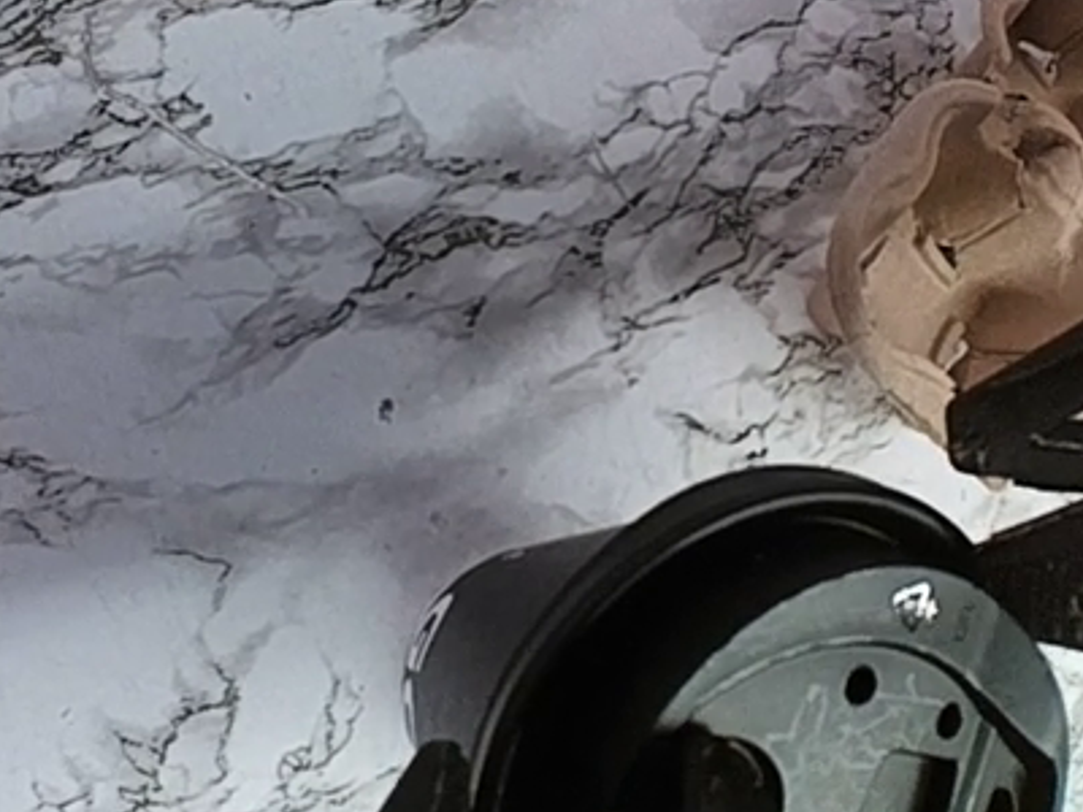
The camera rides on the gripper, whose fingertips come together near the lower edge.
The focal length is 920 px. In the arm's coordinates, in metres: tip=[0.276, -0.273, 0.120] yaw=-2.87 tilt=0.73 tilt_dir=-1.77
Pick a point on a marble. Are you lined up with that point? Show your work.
Marble: pixel (323, 66)
Spot straight below the gripper: (575, 777)
Offset right in the picture ~ -0.019 m
Offset up in the picture ~ 0.136 m
Picture right, in the arm's axes = (cos(yaw), sin(yaw)) = (cos(-2.87), sin(-2.87)) = (-0.963, -0.268)
Picture up, in the arm's axes = (-sin(yaw), cos(yaw)) = (0.268, -0.963)
Move = offset right * picture right + offset up * picture up = -0.019 * (-0.963, -0.268) + 0.136 * (0.268, -0.963) = (0.055, -0.126) m
Goal = tip + move = (0.276, -0.273) + (0.055, -0.126) = (0.331, -0.399) m
Distance to move = sqrt(0.055**2 + (-0.126)**2) = 0.137 m
Lined up (within 0.02 m)? 0.137 >= 0.02, so no
